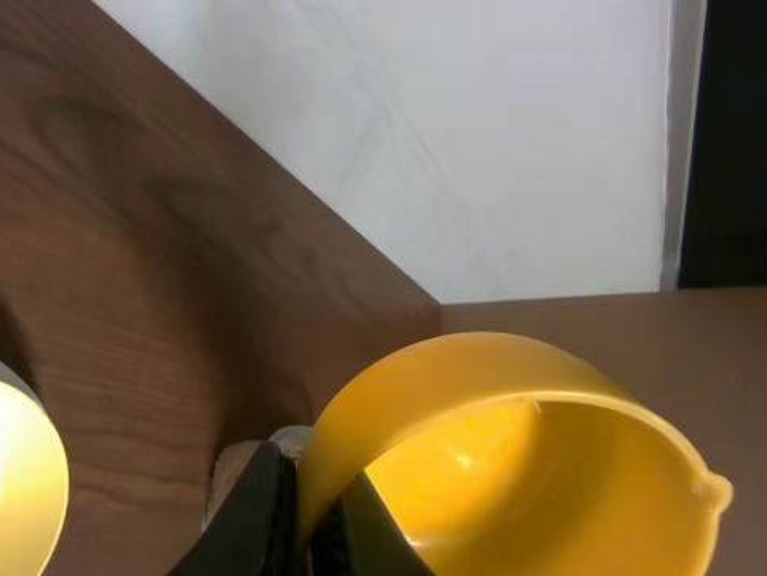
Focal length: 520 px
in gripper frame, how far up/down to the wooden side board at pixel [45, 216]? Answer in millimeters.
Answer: Down: 34 millimeters.
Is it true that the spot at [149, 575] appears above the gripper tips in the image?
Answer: No.
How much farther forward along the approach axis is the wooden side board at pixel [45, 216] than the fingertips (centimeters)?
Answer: 25.1 centimeters.
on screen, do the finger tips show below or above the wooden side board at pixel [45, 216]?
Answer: Below.
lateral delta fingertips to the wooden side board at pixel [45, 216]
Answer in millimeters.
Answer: Left: 171 millimeters.
